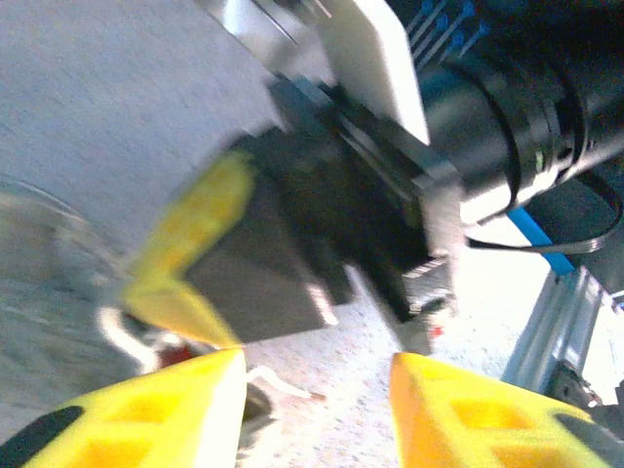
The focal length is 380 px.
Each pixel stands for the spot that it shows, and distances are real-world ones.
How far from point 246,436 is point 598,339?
0.557 meters

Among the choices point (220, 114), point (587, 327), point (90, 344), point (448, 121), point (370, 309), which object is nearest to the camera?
point (448, 121)

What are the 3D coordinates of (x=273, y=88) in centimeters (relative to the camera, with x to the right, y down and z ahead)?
(-1.5, -5.5, 14.3)

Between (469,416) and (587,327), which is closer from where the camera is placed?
(469,416)

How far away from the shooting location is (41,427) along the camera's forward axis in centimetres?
5.9

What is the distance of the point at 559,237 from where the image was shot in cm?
61.1

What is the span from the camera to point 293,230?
110mm

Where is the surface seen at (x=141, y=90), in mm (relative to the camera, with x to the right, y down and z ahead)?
(-163, -137, 360)

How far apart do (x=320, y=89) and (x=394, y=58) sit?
0.158 ft

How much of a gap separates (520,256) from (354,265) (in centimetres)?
49.6

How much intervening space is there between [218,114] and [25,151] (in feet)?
0.569

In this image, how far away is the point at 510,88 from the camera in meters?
0.113

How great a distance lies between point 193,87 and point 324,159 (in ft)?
1.134

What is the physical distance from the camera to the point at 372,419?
1.014 feet

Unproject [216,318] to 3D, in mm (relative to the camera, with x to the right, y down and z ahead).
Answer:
(-29, 26, 116)

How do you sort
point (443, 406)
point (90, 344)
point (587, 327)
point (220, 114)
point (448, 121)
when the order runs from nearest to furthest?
point (443, 406), point (448, 121), point (90, 344), point (220, 114), point (587, 327)

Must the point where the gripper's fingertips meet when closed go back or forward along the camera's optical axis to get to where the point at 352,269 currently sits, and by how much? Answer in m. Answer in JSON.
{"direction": "forward", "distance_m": 0.034}

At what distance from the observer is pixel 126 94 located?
349 mm

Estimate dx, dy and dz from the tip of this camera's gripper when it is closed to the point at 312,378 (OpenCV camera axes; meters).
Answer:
(-0.001, 0.082, 0.209)

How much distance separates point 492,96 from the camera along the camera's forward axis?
112 mm

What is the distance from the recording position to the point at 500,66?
0.117 m

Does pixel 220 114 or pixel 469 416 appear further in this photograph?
pixel 220 114

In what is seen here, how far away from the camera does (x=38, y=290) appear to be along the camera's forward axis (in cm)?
20.0

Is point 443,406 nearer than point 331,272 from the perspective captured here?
Yes

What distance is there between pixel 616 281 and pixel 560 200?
0.151 metres

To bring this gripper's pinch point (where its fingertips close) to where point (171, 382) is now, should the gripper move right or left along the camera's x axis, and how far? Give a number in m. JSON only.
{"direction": "left", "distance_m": 0.029}

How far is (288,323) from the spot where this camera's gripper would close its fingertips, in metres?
0.034
